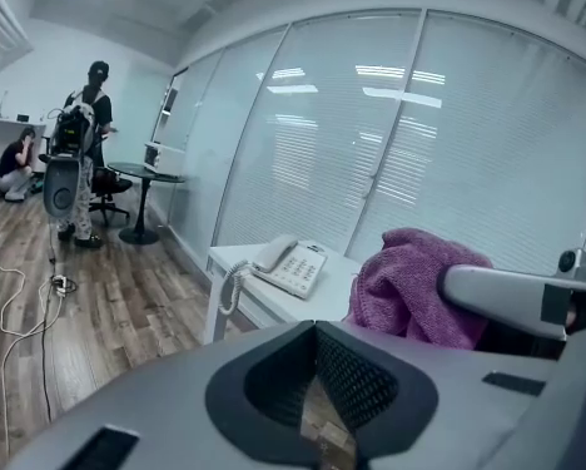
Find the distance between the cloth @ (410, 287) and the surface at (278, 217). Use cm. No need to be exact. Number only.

111

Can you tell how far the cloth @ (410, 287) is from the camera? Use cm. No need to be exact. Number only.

11

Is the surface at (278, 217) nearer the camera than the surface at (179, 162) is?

Yep.

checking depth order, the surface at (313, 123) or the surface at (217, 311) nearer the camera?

surface at (217, 311)

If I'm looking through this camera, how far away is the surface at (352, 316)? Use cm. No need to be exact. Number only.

14

